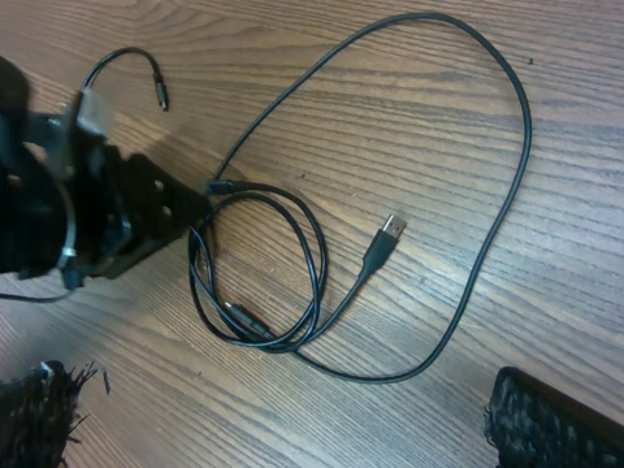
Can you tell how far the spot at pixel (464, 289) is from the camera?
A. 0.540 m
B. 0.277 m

B. 0.277 m

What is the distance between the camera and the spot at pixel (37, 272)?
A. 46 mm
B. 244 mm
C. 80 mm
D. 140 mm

B. 244 mm

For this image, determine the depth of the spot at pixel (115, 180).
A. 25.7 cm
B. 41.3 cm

A. 25.7 cm

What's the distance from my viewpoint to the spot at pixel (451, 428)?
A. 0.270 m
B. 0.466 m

A. 0.270 m

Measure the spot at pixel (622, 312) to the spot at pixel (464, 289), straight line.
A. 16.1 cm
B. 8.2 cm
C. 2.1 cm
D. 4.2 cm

B. 8.2 cm

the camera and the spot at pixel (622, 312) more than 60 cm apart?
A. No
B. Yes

A. No

